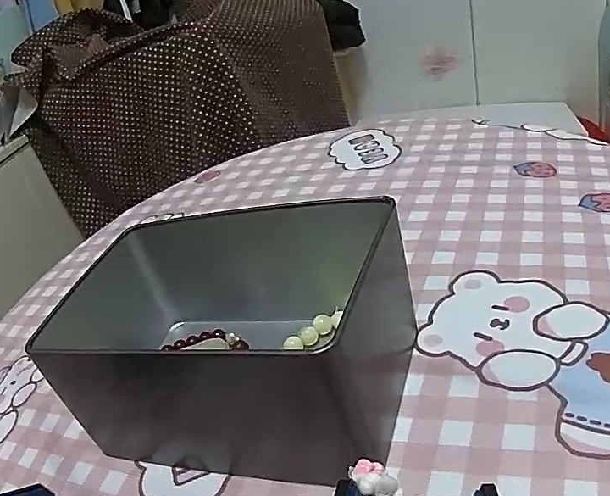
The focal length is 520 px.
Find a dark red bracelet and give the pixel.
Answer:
[194,340]

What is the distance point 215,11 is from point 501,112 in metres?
0.87

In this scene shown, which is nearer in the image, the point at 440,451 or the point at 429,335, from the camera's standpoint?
the point at 440,451

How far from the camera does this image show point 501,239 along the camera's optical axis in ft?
0.94

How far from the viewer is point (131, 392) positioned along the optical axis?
0.599 feet

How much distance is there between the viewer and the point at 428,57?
4.767 feet

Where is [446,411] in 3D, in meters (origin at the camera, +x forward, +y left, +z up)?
(0.193, -0.055, -0.064)

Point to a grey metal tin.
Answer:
(224, 409)

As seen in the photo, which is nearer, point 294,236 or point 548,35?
point 294,236

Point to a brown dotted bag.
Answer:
(181,97)

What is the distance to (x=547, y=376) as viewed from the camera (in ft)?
0.63

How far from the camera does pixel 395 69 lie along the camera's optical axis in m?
1.50

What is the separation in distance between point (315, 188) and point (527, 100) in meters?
1.28

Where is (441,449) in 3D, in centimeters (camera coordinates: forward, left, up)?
(17.8, -5.0, -7.4)

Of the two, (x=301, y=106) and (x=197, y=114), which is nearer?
(x=197, y=114)

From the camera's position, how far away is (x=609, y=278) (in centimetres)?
23.3

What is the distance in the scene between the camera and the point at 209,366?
0.518 ft

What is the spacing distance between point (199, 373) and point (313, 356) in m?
0.04

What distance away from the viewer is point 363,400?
161 mm

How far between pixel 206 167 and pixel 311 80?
34.7cm
